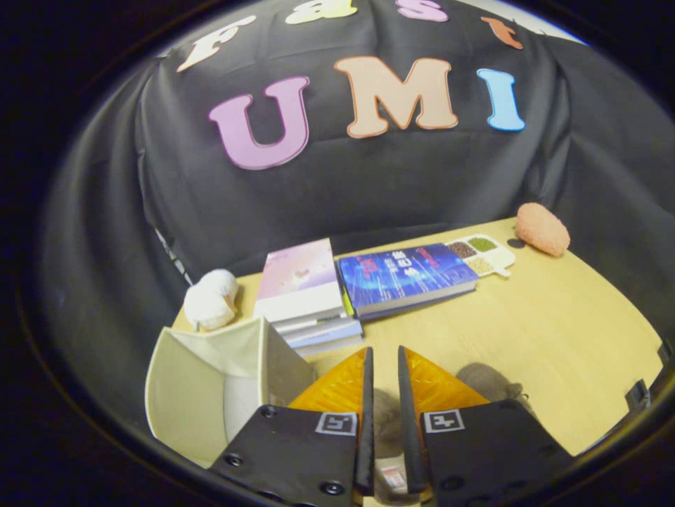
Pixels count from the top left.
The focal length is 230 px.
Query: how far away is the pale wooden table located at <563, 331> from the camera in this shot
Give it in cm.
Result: Maybe 24 centimeters.
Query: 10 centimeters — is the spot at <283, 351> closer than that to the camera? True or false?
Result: false
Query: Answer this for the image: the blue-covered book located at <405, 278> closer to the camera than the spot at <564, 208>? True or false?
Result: true
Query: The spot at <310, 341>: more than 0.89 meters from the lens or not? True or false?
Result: false
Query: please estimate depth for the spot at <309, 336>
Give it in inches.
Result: 15 inches, roughly.
